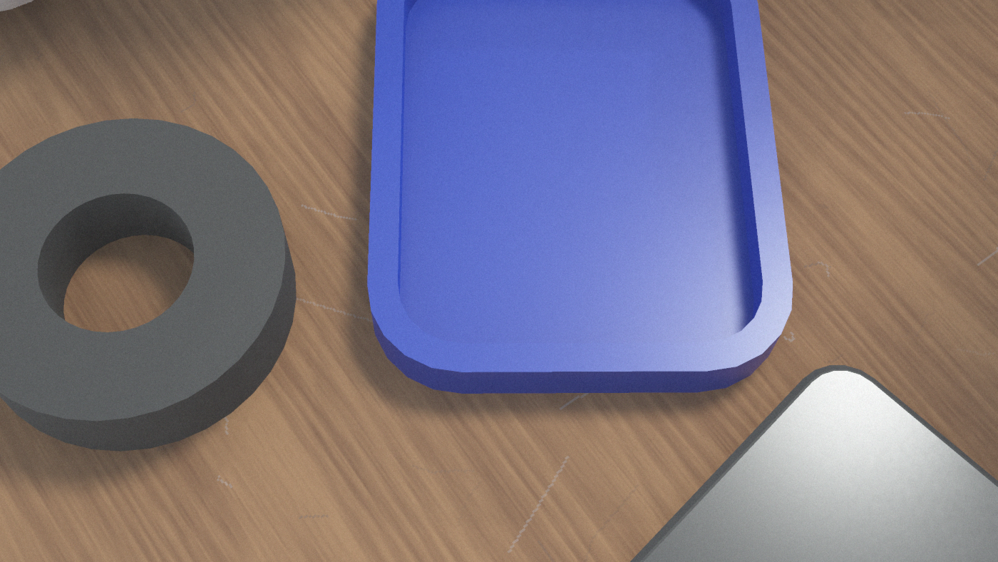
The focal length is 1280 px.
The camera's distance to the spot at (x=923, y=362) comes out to 28 cm.
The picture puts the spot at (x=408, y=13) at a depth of 31 cm.
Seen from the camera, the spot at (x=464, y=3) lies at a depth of 31 cm.
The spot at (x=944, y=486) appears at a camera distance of 26 cm.
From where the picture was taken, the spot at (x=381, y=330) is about 27 cm away.
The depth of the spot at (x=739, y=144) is 30 cm.
